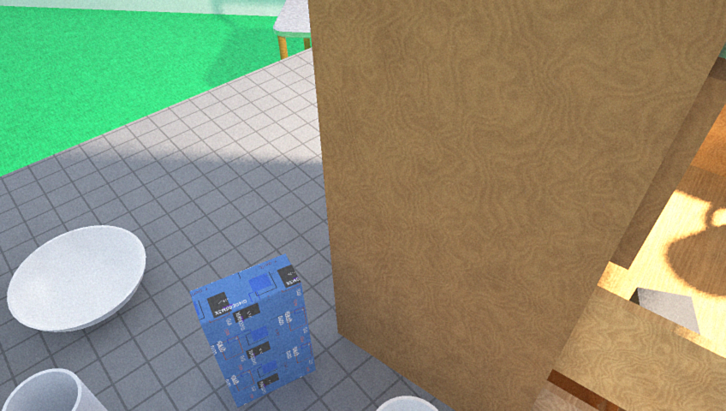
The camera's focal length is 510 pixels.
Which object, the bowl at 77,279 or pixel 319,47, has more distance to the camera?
The bowl at 77,279
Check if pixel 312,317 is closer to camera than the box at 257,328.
No
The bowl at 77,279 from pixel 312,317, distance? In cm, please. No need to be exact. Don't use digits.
Thirty-one centimetres
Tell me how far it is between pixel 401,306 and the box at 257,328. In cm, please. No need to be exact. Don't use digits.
Thirteen centimetres
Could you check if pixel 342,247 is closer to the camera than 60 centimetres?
Yes
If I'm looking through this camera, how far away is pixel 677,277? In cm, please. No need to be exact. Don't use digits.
Forty-seven centimetres
